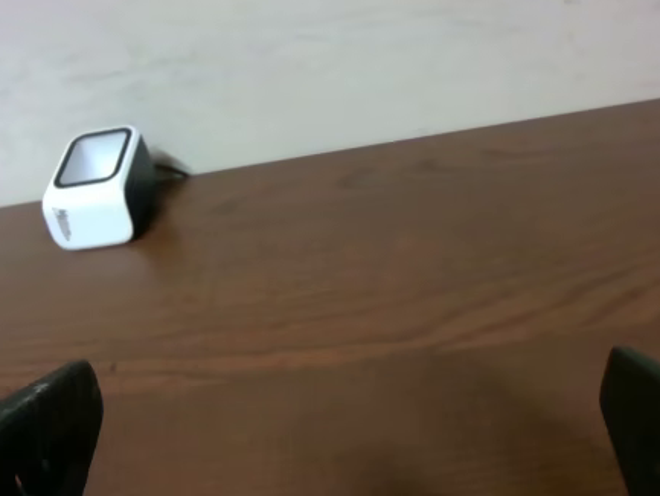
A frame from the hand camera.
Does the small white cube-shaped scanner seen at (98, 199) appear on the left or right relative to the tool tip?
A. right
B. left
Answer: B. left
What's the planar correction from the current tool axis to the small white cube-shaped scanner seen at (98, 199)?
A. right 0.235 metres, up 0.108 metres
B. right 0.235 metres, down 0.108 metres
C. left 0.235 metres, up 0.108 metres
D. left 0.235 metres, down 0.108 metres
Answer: D. left 0.235 metres, down 0.108 metres
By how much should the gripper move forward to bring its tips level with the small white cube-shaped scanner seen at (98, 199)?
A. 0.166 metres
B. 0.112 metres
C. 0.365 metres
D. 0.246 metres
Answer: C. 0.365 metres
